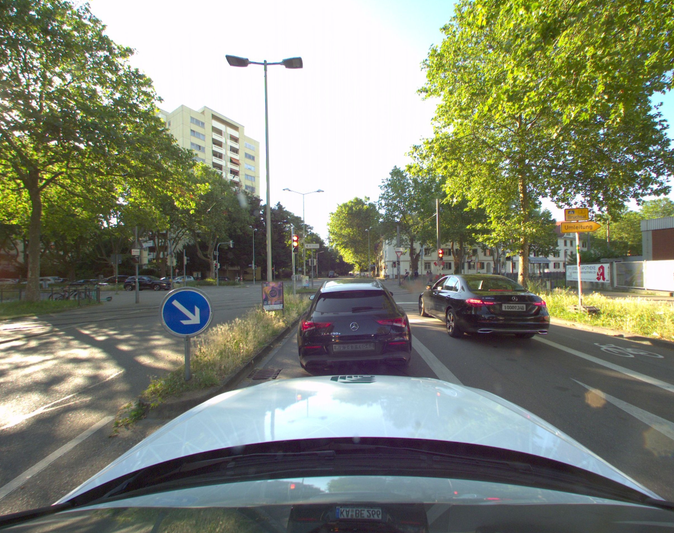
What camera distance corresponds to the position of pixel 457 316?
5.67 metres

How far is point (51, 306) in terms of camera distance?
1433cm

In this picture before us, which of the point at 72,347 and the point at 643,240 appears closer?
the point at 72,347

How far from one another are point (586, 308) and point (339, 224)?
5839 cm

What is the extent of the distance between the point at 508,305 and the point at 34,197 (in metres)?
25.4

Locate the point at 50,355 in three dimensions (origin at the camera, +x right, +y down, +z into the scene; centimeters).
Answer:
(-598, 184, 593)

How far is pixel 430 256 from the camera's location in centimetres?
5696

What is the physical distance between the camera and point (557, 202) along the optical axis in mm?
16815

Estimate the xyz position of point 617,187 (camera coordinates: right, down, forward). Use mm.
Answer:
(12391, -3430, 11467)

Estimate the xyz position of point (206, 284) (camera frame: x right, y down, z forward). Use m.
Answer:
(-18.87, 2.67, 40.40)

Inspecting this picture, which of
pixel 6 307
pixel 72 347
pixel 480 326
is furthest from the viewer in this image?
pixel 6 307

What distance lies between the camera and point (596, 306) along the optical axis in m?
9.06

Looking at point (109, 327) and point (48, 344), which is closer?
point (48, 344)

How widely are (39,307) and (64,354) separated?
39.4 ft

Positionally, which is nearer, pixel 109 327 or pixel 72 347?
pixel 72 347

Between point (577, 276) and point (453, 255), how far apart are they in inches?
1052

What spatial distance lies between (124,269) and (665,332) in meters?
81.4

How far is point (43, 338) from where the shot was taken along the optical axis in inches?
304

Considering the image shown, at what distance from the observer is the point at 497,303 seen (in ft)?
16.9

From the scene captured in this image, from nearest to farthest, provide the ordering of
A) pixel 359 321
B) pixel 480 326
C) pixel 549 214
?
1. pixel 359 321
2. pixel 480 326
3. pixel 549 214

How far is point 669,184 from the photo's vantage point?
11.4 metres

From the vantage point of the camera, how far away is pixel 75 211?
61.0 ft

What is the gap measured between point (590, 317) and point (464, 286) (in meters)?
5.14
